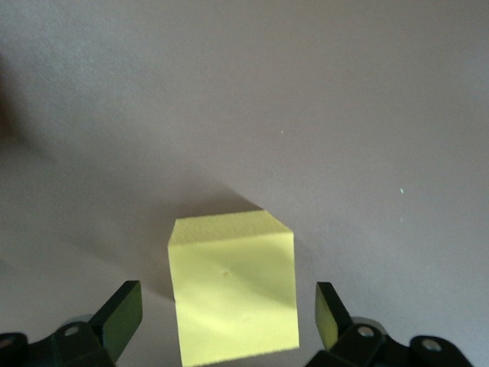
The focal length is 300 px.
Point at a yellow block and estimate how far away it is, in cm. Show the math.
Position in the image: (233, 274)
Opposite edges: (174, 293), (294, 281)
Apparent size = sqrt((294 - 174)^2 + (293 - 281)^2) = 121 px
True size ≈ 5.8 cm
Distance from the camera = focal length * true size / apparent size = 300 * 5.8 / 121 = 14.4 cm
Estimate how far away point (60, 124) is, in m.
0.177
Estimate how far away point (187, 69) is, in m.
0.186
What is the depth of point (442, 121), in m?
0.218
